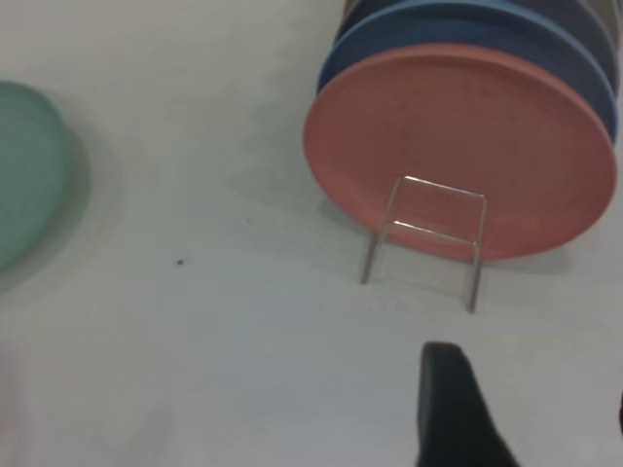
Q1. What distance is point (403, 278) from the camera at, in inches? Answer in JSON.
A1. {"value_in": 18.6}

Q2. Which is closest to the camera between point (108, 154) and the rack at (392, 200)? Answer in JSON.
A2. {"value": "rack at (392, 200)"}

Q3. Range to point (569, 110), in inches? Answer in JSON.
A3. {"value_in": 13.2}

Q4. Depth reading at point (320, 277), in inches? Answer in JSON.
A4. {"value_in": 18.8}

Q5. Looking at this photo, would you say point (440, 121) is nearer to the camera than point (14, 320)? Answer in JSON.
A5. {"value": true}

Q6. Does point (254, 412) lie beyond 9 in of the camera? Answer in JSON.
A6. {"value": true}

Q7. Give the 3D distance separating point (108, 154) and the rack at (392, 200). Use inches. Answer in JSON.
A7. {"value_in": 10.6}

